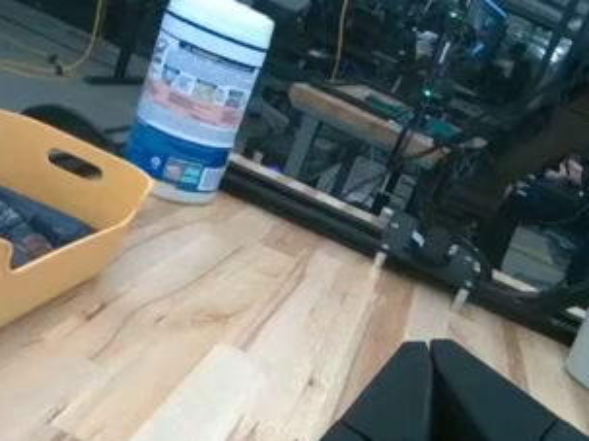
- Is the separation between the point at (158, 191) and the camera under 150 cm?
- Yes
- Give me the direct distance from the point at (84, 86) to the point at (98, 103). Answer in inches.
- roughly 15.0 in
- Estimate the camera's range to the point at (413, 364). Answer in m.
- Its depth is about 0.092 m.
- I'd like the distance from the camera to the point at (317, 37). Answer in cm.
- Somewhere near 456.2 cm.
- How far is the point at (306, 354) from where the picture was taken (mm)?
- Depth: 493 mm.
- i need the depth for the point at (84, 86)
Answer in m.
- 4.570 m or so.
